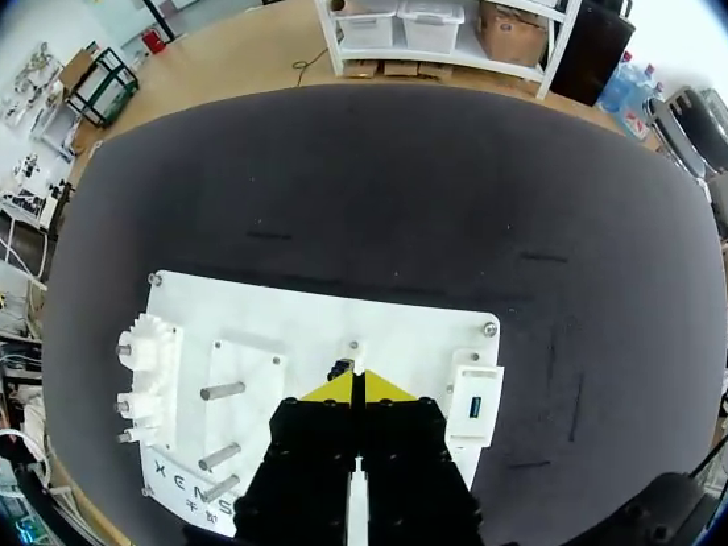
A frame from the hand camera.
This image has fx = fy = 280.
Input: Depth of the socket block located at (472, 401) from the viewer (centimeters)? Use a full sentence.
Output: The estimated depth of the socket block located at (472, 401) from the camera is 13.8 cm.
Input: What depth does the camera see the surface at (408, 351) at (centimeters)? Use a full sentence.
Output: The surface at (408, 351) is at a depth of 17.0 cm.
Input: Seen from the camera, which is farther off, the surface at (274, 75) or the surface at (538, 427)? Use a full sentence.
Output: Looking at the surface at (274, 75) and the surface at (538, 427), the one further back is the surface at (274, 75).
